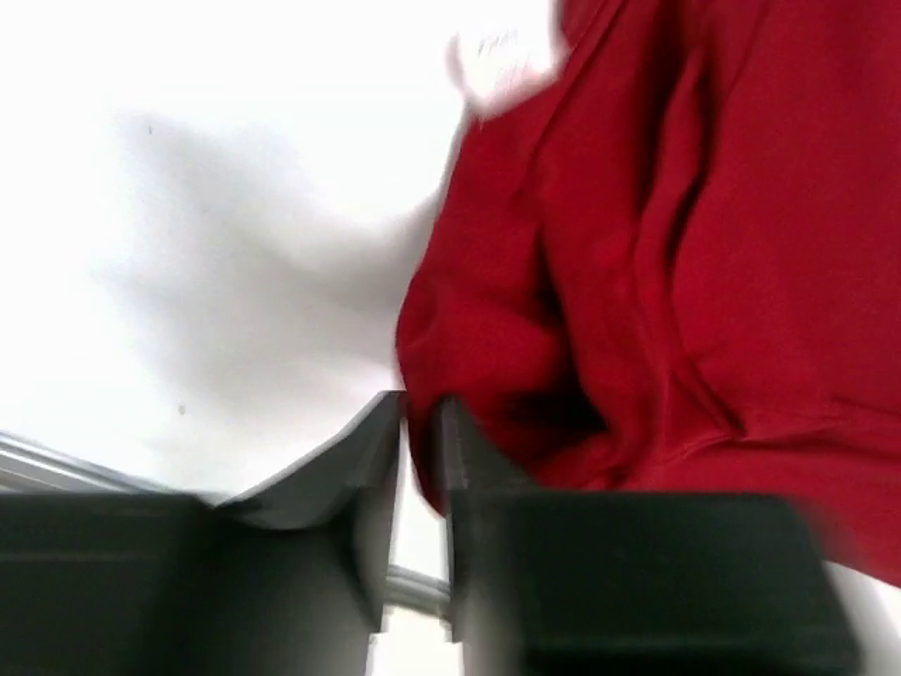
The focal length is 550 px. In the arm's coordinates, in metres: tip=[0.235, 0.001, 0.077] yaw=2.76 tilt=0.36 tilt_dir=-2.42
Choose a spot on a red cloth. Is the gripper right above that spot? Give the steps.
Red cloth: pixel (676, 254)
Where the gripper would land: (396, 292)
Gap right in the image ≈ 0.097 m
Gap up in the image ≈ 0.017 m
Image right, in the arm's axes = (cos(yaw), sin(yaw)) = (cos(2.76), sin(2.76)) = (-0.928, 0.372)
Image up, in the arm's axes = (-sin(yaw), cos(yaw)) = (-0.372, -0.928)
Move = gap right * image right + gap up * image up = 0.097 * (-0.928, 0.372) + 0.017 * (-0.372, -0.928) = (-0.096, 0.020) m
Goal = tip + move = (0.235, 0.001) + (-0.096, 0.020) = (0.139, 0.021) m
Length of the move = sqrt((-0.096)^2 + 0.020^2) = 0.098 m
Lined up (within 0.02 m)? 0.098 >= 0.02, so no
